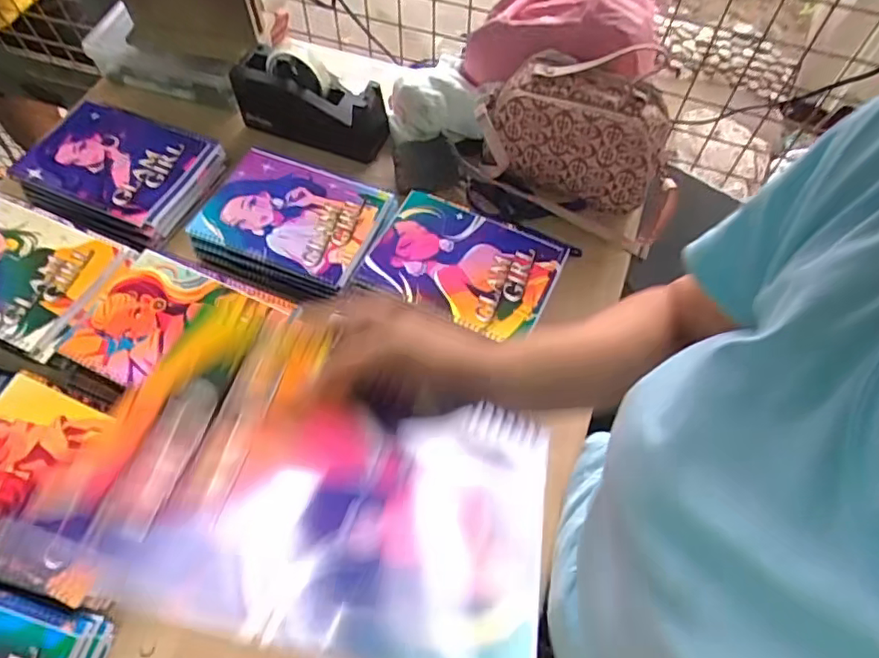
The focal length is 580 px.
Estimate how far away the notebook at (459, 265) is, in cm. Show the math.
Endpoints: (377, 236), (545, 302)
Physical span ≈ 20.6 cm
Span in the image = √((545 - 377)² + (302 - 236)²) = 180 px
Depth = focal length · physical span / span in the image = 580 · 20.6 / 180 = 66.4 cm
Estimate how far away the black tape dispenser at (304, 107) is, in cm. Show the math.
Endpoints: (229, 79), (389, 130)
Physical span ≈ 23.3 cm
Span in the image = √((389 - 229)² + (130 - 79)²) = 168 px
Depth = focal length · physical span / span in the image = 580 · 23.3 / 168 = 80.4 cm
